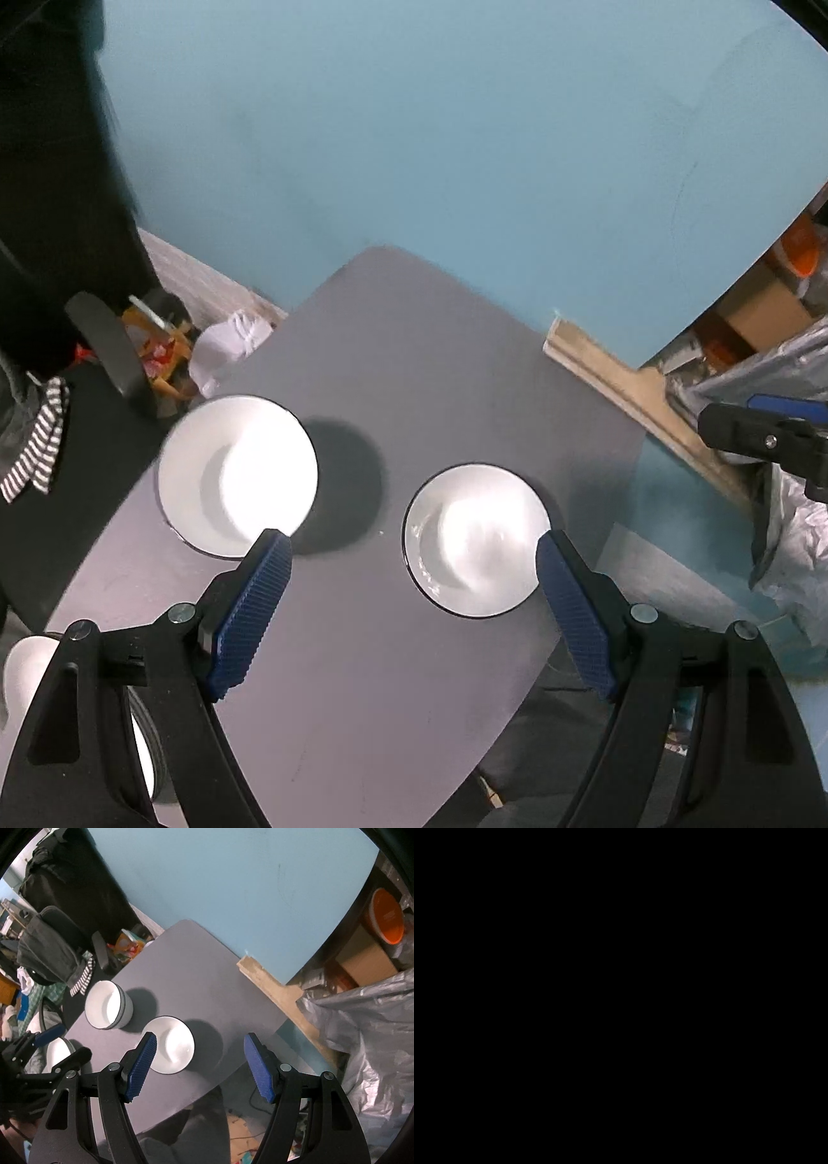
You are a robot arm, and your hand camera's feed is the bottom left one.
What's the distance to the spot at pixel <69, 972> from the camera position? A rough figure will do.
Approx. 0.65 m.
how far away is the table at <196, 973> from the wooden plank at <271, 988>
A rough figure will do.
Approx. 0.17 m.
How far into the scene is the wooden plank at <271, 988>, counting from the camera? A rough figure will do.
Approx. 0.29 m.
